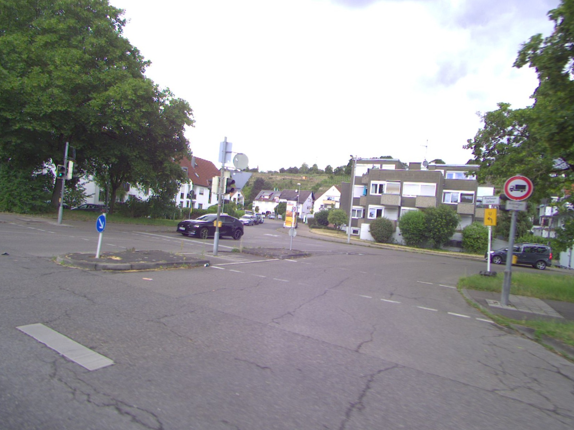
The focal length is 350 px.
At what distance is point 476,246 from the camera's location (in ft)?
109

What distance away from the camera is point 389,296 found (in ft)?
27.5

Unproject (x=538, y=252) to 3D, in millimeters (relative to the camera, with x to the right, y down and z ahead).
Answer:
(18606, 2708, 25887)

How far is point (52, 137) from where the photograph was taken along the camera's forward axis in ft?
66.2

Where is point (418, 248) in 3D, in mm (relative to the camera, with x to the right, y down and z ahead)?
(13244, 3266, 35484)

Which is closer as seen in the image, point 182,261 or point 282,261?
point 182,261

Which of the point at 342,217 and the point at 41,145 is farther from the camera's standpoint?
the point at 342,217

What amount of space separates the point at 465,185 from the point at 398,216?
9543mm

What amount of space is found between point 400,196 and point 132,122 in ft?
98.9

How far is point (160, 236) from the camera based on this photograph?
18.4 m

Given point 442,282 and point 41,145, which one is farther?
point 41,145

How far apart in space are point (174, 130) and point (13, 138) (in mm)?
8649

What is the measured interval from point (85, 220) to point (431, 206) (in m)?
29.8

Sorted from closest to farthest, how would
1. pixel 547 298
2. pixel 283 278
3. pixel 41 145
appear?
1. pixel 283 278
2. pixel 547 298
3. pixel 41 145

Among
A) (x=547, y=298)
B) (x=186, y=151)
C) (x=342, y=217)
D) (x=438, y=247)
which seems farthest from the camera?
(x=342, y=217)

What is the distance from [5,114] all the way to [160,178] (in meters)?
10.0

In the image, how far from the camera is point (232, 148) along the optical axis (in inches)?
507

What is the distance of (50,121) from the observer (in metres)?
16.6

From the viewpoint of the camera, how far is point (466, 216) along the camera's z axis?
41971mm

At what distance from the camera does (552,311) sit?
827 centimetres

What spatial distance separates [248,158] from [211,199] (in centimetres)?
5690

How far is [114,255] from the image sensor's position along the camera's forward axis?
30.0 ft

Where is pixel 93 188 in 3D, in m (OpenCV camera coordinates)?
(-25.85, -3.42, 47.66)
